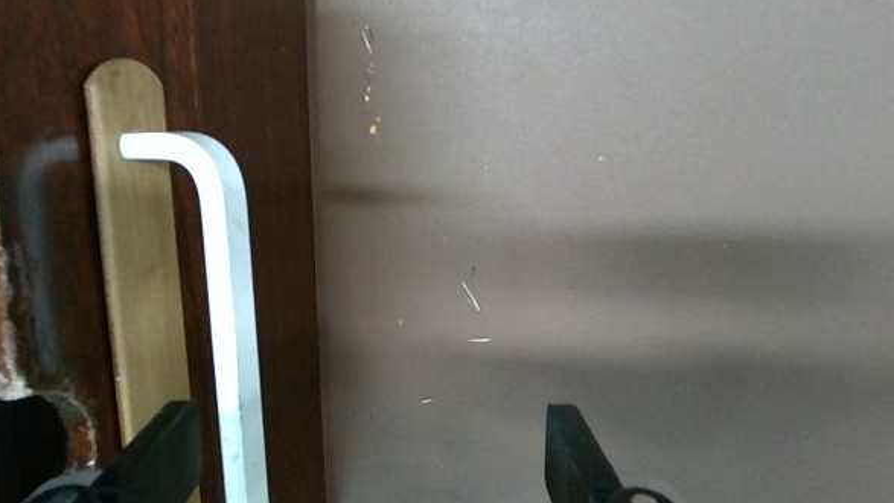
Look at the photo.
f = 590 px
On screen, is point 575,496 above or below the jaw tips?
Below.
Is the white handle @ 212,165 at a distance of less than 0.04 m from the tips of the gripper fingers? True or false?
False.
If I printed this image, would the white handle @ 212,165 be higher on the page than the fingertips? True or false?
True.
